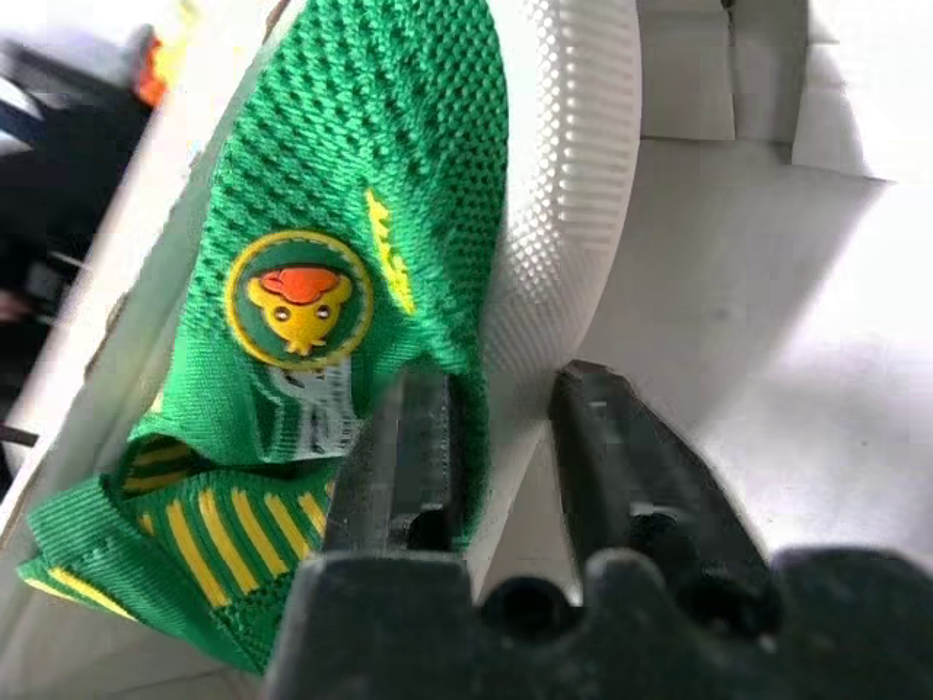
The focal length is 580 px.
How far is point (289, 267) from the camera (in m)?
0.103
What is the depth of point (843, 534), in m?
0.108
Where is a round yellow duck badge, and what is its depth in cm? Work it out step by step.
Location: (299, 290)
Edges: (225, 300), (372, 300)
Size in pixels = 372 − 225 = 147 px
Physical size ≈ 2.8 cm
Depth = focal length × physical size / size in pixels = 580 × 2.8 / 147 = 11.0 cm
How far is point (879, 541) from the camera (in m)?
0.104
